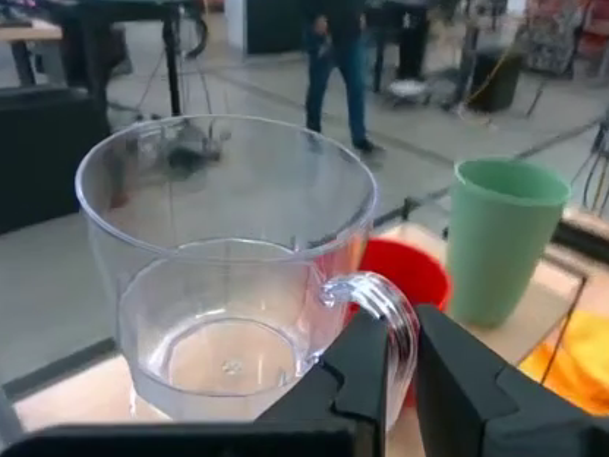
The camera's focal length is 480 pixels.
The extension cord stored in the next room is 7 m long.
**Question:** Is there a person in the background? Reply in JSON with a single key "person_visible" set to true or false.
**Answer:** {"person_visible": true}

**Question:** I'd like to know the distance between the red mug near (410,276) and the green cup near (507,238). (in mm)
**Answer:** About 80 mm.

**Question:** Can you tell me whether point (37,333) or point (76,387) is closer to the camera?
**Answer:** Point (76,387).

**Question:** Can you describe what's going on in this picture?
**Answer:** A dark gripper is at the handle of a clear, see-through cup in the foreground, with a red cup and a green cup behind it. Further back is a blurry indoor workspace with dark furniture, cables and a person standing on a grey floor.

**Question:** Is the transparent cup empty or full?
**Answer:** The transparent cup looks empty.

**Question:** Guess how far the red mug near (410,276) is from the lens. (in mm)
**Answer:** Looks like 305 mm.

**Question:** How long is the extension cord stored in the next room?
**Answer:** 7 m

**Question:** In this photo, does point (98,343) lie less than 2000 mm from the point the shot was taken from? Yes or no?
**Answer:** Yes

